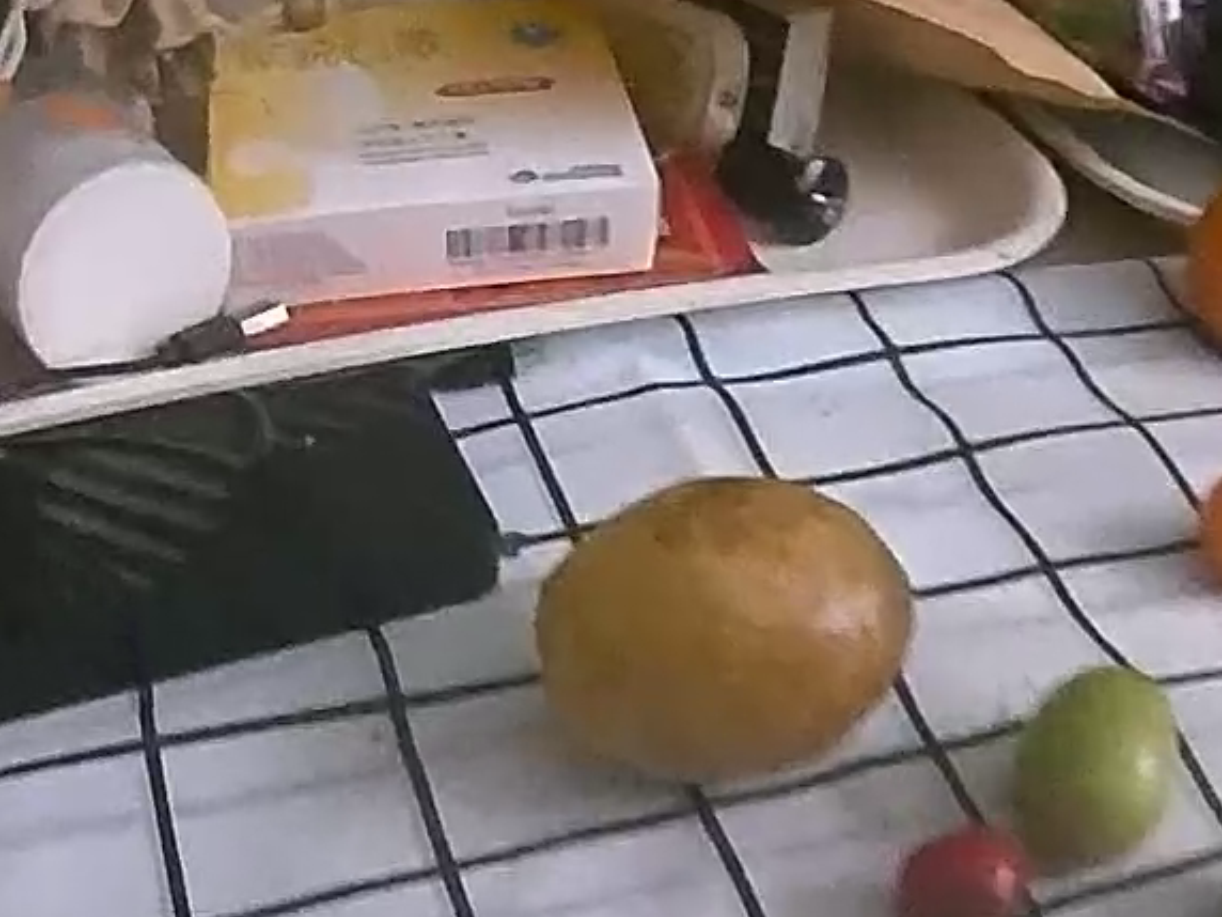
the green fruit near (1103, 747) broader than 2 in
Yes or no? No.
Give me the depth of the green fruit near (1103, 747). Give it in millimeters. About 272 mm.
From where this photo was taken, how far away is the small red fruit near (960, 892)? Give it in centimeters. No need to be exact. About 26 cm.
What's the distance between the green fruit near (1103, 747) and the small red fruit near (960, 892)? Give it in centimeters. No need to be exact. About 4 cm.
